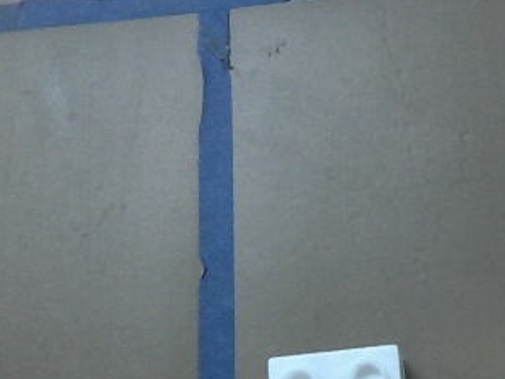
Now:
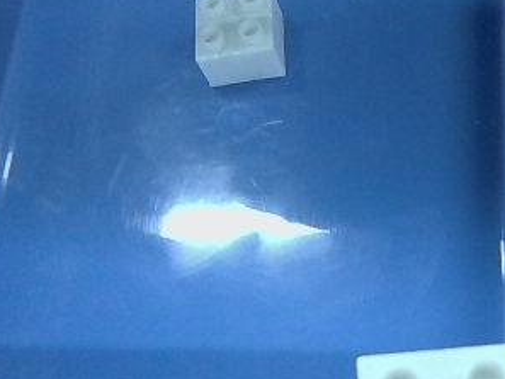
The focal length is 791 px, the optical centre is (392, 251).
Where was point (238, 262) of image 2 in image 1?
out of view
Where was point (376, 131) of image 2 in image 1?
out of view
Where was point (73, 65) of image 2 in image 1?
out of view
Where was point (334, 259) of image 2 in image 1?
out of view
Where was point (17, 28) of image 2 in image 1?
out of view
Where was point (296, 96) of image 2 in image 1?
out of view
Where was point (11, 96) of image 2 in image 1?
out of view
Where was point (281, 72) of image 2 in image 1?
out of view
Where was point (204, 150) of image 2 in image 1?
out of view
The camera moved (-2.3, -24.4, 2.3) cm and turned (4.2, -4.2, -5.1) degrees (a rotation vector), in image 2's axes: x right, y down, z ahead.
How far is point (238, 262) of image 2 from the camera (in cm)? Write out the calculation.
Same point in image 1: out of view, so can't triangulate
Estimated depth ≈ 30.1 cm
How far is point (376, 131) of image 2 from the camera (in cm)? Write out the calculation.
Same point in image 1: out of view, so can't triangulate
Estimated depth ≈ 31.3 cm
